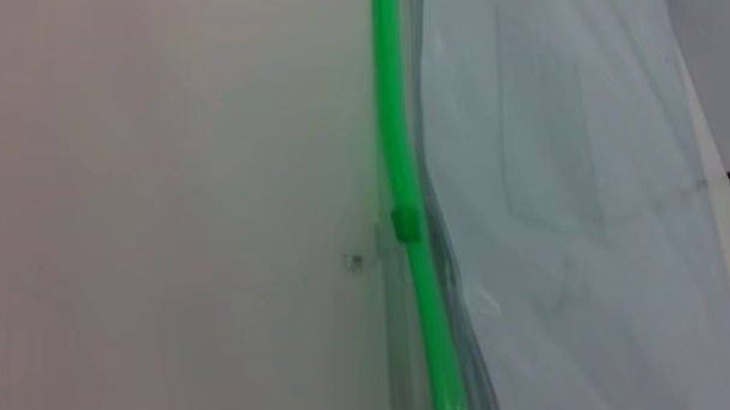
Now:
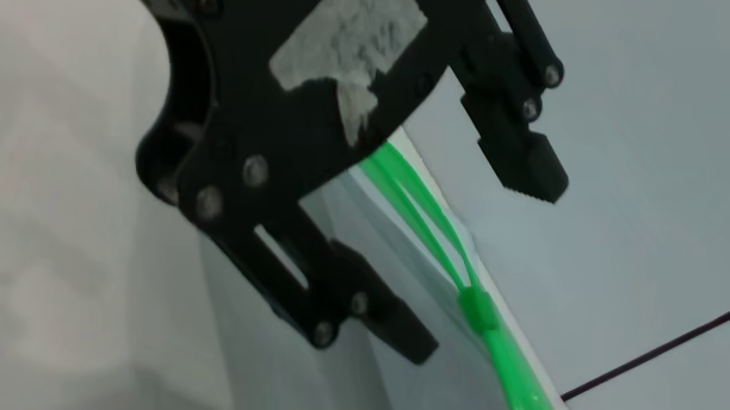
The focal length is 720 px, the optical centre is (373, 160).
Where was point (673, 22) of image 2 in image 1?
out of view
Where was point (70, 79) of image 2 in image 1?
out of view
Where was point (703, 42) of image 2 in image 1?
out of view
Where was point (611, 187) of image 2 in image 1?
out of view
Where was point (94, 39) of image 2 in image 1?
out of view
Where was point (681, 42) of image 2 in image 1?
out of view
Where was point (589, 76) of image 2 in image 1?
out of view
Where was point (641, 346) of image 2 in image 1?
out of view
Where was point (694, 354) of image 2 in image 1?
out of view
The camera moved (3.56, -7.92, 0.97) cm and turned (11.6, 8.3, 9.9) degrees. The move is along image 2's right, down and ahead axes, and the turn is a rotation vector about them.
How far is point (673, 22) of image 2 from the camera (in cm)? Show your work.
Same point in image 1: out of view, so can't triangulate
Depth by eye ≈ 42.3 cm
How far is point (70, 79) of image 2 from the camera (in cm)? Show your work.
Same point in image 1: out of view, so can't triangulate
Depth by eye ≈ 32.9 cm
